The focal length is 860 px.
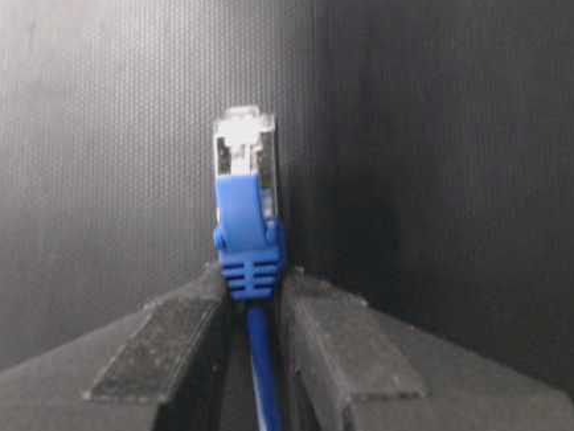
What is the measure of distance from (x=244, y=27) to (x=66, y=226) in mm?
54

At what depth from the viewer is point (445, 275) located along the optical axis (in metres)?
0.163

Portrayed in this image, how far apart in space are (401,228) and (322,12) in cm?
4.7

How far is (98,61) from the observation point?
18.0cm

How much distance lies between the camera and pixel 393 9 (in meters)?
0.173

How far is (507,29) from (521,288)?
0.050 m

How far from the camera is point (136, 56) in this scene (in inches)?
7.04

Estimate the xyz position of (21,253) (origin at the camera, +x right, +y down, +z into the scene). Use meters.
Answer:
(-0.054, 0.008, 0.173)

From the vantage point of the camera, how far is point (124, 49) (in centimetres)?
17.9

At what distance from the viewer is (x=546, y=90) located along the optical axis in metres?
0.165

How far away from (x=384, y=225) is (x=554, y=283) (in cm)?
3.3

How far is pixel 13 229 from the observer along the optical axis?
0.174 meters

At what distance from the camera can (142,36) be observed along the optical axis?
180mm

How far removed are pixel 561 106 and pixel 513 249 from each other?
28mm

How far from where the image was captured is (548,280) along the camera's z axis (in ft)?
0.522

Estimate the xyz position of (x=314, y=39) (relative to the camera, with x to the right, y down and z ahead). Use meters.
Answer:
(0.005, -0.035, 0.175)

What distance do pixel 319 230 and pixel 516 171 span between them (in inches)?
1.51

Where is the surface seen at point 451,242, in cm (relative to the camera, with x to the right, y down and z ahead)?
(3.1, 0.5, 16.4)
